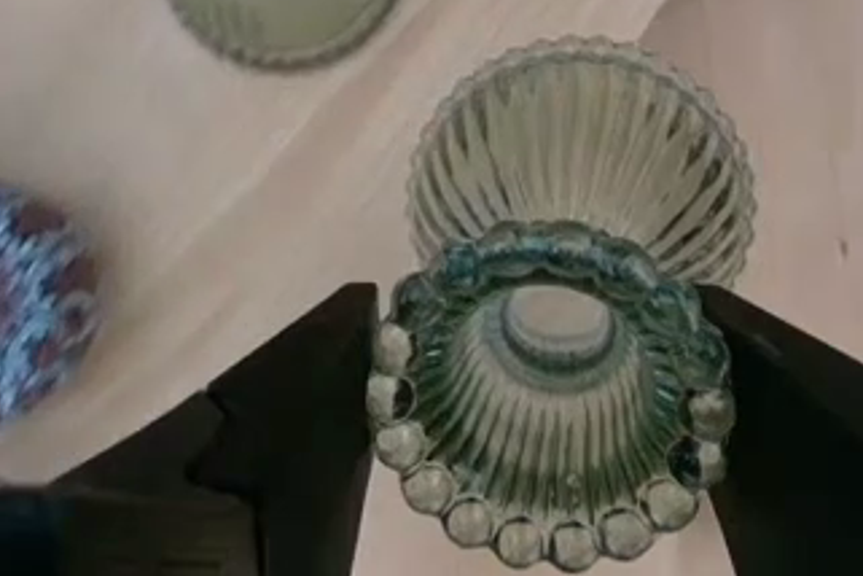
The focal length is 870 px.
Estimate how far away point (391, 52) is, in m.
0.241
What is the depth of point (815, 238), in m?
0.378
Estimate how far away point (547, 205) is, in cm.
10.2
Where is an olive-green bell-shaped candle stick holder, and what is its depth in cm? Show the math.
Location: (576, 162)
Edges: (534, 562), (587, 40)
Apparent span = √((587 − 534)² + (562 − 40)²) = 525 px
Real span ≈ 5.9 cm
Distance from the camera = focal length × real span ÷ apparent span = 870 × 5.9 ÷ 525 = 9.8 cm
